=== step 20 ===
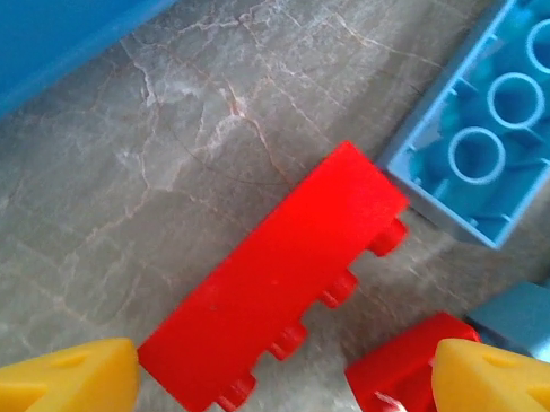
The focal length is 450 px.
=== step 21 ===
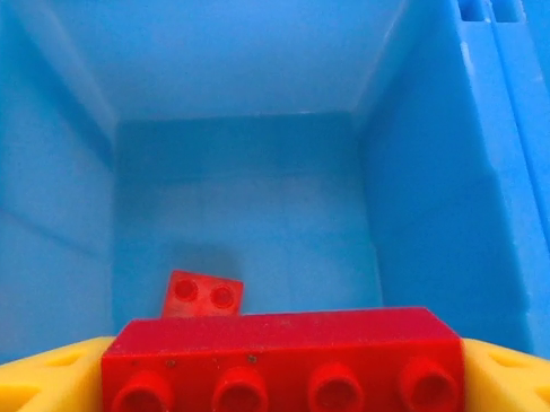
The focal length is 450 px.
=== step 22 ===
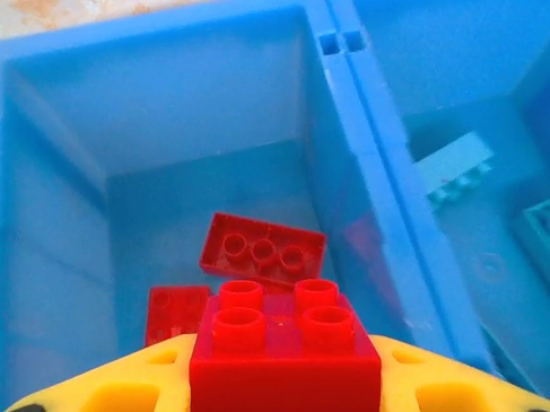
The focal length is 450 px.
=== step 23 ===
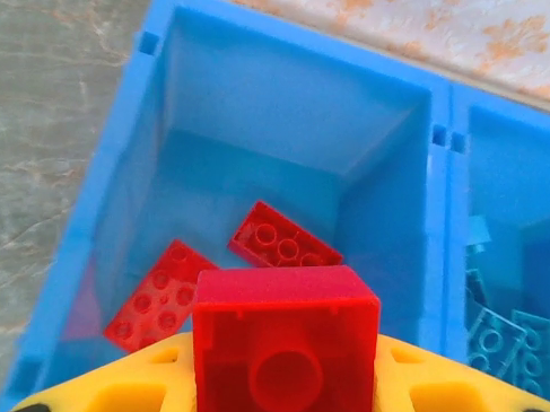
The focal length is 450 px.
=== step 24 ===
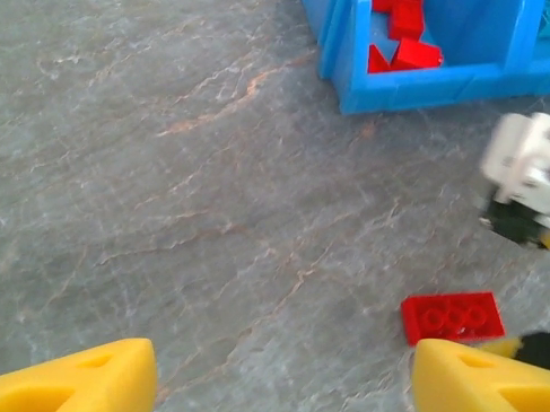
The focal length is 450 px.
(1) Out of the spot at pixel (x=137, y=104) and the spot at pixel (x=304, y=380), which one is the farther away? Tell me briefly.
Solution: the spot at pixel (x=137, y=104)
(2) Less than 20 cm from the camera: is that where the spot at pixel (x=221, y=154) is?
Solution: no
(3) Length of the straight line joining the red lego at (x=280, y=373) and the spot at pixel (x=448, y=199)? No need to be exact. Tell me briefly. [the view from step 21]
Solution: About 9 cm, straight-line.
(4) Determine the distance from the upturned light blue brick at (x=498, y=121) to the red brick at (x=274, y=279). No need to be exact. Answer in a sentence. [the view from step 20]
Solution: That's roughly 6 cm.
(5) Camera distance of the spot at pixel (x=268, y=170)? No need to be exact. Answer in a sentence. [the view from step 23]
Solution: That's 31 cm.
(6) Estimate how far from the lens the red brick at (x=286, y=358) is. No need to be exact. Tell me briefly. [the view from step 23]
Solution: Looks like 7 cm.
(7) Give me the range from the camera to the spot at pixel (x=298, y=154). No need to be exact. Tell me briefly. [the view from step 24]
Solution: Somewhere near 38 cm.
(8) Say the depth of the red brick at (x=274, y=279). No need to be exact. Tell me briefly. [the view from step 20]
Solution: Estimated at 9 cm.
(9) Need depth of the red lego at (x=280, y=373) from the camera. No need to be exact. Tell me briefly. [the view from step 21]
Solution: 7 cm.
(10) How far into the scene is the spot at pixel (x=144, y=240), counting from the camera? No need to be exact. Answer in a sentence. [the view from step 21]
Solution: It's about 21 cm away.
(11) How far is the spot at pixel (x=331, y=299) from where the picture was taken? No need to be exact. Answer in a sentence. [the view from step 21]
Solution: The spot at pixel (x=331, y=299) sits about 21 cm away.
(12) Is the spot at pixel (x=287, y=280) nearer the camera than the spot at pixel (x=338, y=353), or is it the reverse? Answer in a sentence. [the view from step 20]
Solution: That would be the spot at pixel (x=287, y=280).
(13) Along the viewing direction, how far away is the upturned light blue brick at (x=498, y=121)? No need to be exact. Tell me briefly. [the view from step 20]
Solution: Estimated at 10 cm.
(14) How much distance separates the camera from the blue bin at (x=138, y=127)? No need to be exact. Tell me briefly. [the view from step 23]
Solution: 19 cm.
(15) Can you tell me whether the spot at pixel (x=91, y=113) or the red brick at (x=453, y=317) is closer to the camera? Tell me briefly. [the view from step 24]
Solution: Should be the red brick at (x=453, y=317).
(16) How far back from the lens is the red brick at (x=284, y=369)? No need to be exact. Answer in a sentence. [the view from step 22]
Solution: I'd estimate 6 cm.
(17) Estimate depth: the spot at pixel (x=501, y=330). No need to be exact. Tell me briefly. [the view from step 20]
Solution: 11 cm, roughly.
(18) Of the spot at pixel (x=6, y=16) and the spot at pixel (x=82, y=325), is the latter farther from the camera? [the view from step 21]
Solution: yes
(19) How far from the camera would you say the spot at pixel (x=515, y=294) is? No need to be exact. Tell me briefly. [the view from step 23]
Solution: Close to 33 cm.
